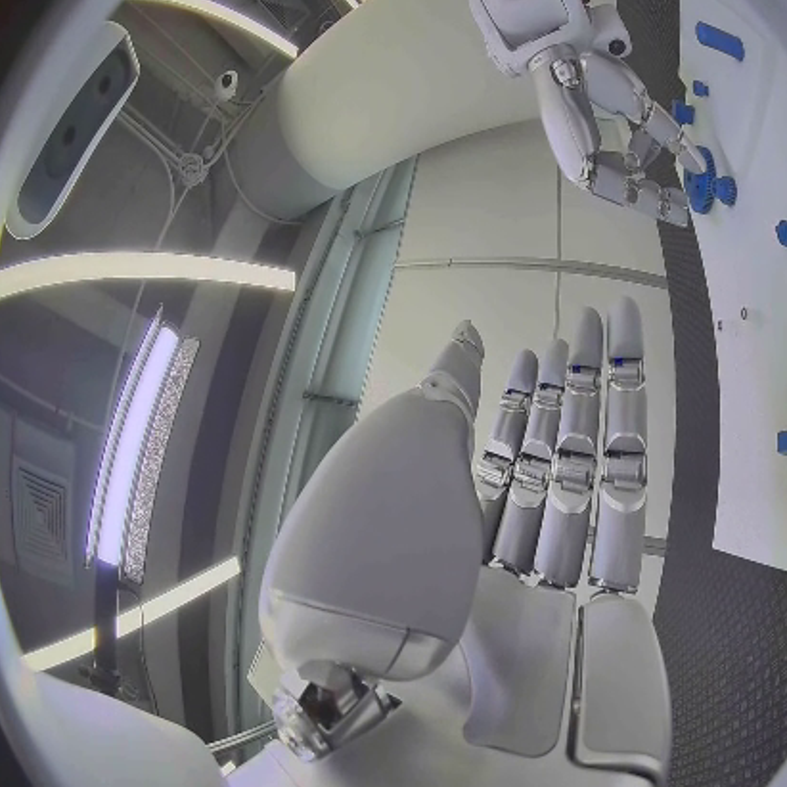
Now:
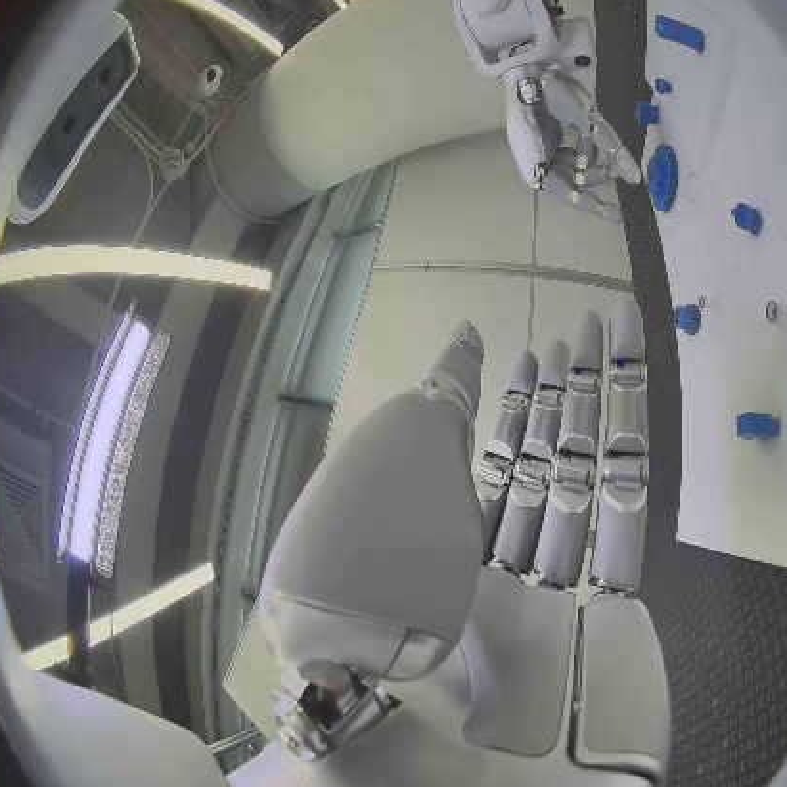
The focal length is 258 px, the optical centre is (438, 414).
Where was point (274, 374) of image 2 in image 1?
[299, 372]
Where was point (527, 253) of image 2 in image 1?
[552, 247]
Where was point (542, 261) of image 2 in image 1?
[568, 255]
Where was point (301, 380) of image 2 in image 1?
[325, 377]
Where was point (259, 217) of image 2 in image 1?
[280, 218]
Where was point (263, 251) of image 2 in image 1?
[285, 252]
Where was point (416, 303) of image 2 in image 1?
[441, 300]
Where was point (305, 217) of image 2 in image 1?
[326, 217]
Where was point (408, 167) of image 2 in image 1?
[428, 163]
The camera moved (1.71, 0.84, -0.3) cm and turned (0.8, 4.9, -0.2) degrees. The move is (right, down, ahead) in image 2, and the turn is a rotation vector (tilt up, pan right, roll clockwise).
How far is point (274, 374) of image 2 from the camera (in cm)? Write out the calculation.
Match in image 1: (299, 372)
Lens distortion: too large to triangulate
Depth by eye ≈ 146.5 cm
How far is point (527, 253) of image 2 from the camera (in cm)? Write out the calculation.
Match in image 1: (552, 247)
Lens distortion: too large to triangulate
Depth by eye ≈ 100.1 cm
